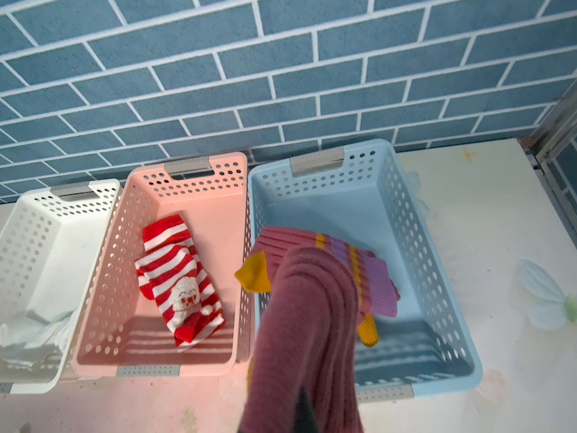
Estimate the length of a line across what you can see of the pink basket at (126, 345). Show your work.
True size ~ 30.4 cm
Edges: (160, 164), (163, 374)
Size in pixels = sqrt((163 - 160)**2 + (374 - 164)**2) = 210 px
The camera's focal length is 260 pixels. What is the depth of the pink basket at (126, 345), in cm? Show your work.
Depth = focal length * true size / size in pixels = 260 * 30.4 / 210 = 37.6 cm
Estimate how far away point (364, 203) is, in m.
0.440
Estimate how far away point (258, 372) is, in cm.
7.0
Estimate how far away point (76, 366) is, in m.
0.321
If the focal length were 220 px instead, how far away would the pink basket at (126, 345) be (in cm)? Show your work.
Depth = focal length * true size / size in pixels = 220 * 30.4 / 210 = 31.8 cm
